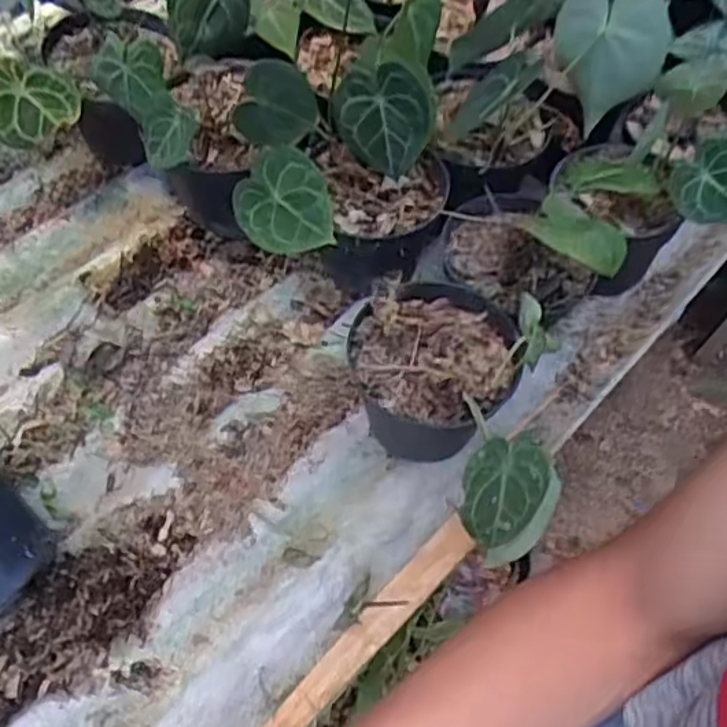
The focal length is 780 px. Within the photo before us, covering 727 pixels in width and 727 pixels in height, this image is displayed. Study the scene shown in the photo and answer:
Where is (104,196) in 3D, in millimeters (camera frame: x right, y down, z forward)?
(-270, -173, 812)

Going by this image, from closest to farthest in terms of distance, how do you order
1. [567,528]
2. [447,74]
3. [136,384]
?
1. [136,384]
2. [447,74]
3. [567,528]

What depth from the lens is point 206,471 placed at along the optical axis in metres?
0.62

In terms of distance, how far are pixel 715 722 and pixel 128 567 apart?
417 mm

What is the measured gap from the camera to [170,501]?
612 mm

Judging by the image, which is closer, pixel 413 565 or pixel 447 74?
pixel 413 565

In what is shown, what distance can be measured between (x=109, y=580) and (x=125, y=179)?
44.5 centimetres

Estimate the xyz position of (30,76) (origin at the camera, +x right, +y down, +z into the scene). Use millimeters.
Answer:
(-305, -262, 718)

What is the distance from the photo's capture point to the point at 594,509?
1.51m

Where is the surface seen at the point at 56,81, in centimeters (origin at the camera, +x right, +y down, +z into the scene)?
(-28.6, -26.2, 73.0)

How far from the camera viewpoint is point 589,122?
2.530ft

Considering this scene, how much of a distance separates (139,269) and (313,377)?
214 millimetres

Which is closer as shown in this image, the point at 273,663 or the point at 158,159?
the point at 273,663

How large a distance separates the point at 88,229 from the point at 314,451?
1.138 ft

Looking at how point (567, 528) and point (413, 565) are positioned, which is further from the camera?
point (567, 528)

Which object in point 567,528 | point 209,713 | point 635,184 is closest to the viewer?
point 209,713

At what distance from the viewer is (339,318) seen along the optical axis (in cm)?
72.1

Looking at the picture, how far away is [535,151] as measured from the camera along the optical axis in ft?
2.44

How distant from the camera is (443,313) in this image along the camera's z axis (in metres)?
0.62

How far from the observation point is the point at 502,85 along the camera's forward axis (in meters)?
0.64

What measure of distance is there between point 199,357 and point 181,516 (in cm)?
15.4

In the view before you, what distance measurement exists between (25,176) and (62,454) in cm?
35.0

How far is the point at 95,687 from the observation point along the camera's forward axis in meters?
0.53
